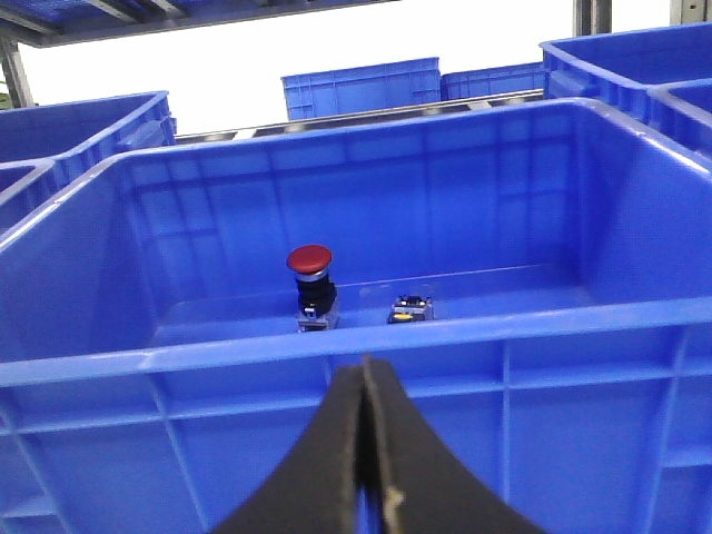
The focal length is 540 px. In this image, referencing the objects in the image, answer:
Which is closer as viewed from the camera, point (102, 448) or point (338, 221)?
point (102, 448)

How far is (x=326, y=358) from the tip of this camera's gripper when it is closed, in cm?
8.9

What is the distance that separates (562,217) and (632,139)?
0.439ft

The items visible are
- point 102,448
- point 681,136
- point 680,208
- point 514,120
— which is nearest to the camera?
point 102,448

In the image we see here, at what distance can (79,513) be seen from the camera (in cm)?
24.6

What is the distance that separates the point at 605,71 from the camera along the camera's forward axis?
0.552 m

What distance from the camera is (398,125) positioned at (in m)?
0.466

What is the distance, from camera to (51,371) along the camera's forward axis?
208 mm

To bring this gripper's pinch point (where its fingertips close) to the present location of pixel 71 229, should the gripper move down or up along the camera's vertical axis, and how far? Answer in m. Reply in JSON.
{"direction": "up", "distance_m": 0.050}

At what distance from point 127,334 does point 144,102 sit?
427 mm

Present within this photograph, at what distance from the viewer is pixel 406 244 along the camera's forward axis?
51.5cm

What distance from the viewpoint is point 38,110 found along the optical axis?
76.9cm

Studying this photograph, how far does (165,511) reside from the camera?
245 mm

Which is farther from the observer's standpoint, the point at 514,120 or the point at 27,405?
the point at 514,120

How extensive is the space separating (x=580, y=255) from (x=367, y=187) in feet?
0.647

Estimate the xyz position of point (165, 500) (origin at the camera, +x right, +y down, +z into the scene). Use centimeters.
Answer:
(-8.6, 10.8, 24.2)

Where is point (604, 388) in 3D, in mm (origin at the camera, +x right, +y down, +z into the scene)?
(95, 52, 213)

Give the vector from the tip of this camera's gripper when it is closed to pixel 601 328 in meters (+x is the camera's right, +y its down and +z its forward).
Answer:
(0.084, -0.006, 0.076)

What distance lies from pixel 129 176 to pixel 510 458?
0.399 meters

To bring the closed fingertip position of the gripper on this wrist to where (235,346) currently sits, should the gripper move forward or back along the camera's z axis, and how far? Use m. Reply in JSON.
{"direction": "forward", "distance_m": 0.087}

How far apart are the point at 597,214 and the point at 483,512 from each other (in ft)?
1.369

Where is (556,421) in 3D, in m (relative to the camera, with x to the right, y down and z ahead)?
(0.079, 0.067, 0.221)

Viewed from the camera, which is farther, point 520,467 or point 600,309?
point 520,467

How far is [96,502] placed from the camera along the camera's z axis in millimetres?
243

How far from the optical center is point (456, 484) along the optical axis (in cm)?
7.1

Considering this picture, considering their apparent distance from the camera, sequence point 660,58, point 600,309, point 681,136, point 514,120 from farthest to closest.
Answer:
point 660,58 > point 514,120 > point 681,136 > point 600,309

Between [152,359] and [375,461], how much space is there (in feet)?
0.472
